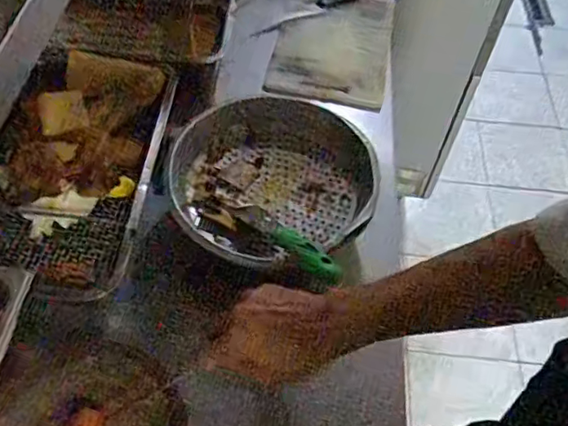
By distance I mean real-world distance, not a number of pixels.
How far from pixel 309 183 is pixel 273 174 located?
49mm

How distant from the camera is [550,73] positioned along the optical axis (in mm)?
2271

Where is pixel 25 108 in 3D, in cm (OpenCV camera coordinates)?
(-33.0, -13.3, 73.6)

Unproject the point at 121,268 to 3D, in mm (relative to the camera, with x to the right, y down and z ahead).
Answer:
(-184, 62, 662)

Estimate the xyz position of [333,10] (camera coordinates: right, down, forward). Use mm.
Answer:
(87, -359, 1019)

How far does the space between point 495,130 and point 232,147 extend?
133.4cm

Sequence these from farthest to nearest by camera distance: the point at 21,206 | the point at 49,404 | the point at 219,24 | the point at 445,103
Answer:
the point at 445,103, the point at 219,24, the point at 21,206, the point at 49,404

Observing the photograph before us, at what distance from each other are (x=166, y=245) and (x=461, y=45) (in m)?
0.919

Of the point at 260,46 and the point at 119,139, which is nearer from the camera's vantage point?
the point at 119,139

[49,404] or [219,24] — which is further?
[219,24]

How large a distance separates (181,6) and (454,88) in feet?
2.492

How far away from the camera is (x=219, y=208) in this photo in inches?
28.16

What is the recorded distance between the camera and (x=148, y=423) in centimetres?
59.3

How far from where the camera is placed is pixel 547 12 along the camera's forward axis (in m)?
2.162

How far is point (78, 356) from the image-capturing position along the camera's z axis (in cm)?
62.6

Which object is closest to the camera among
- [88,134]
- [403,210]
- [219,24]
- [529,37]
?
[88,134]

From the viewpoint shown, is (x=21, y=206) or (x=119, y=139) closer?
(x=21, y=206)

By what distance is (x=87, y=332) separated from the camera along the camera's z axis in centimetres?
63.9

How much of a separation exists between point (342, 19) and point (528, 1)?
1.352 metres

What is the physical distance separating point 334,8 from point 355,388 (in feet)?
2.350

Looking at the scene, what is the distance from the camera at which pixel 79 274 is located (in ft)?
2.242

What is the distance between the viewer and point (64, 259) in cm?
69.8

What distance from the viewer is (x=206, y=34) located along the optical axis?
0.991 meters
